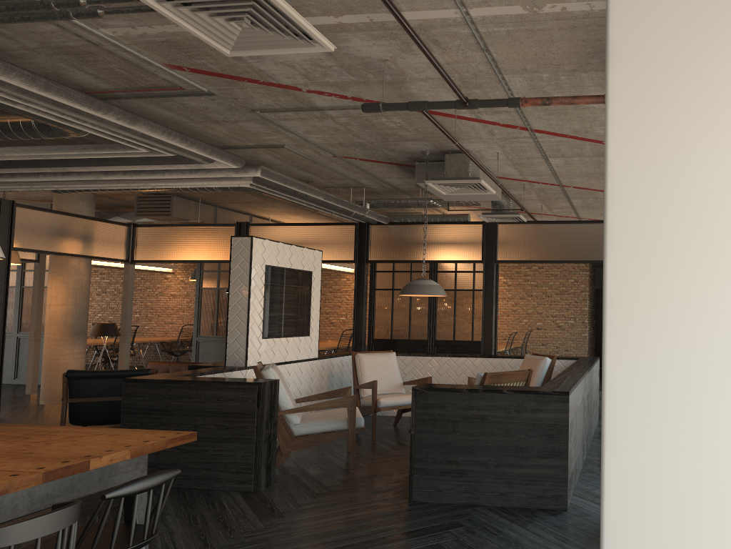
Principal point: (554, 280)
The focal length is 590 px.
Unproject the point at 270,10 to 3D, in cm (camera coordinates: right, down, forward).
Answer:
(-128, -122, 268)

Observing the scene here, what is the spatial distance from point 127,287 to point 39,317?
170 cm

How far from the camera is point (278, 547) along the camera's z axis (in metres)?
3.45

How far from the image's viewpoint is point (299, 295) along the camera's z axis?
673 centimetres

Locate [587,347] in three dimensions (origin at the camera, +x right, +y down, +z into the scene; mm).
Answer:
(760, 1490, 13175)

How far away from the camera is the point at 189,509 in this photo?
161 inches

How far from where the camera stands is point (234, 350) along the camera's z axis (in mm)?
5842

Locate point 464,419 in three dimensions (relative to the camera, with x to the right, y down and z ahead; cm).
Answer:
(-64, 100, 430)

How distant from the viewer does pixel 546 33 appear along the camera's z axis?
3670 mm

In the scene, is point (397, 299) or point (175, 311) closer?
point (397, 299)

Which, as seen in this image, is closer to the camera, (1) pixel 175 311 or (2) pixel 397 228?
(2) pixel 397 228

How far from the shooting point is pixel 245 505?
4.19 meters

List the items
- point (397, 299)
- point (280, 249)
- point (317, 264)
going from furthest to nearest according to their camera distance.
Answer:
1. point (397, 299)
2. point (317, 264)
3. point (280, 249)

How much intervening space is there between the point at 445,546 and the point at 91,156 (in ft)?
15.6

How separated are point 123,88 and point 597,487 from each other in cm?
489

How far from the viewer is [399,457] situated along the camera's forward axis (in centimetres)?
562

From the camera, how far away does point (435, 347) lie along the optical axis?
32.1ft

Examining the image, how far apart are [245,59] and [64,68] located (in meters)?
1.41

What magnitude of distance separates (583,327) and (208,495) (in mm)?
9363

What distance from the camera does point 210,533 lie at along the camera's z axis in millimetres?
3644

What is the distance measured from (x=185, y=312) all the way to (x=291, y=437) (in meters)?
11.6

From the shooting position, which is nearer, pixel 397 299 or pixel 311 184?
pixel 311 184

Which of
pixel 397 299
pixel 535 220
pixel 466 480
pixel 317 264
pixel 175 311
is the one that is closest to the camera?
pixel 466 480
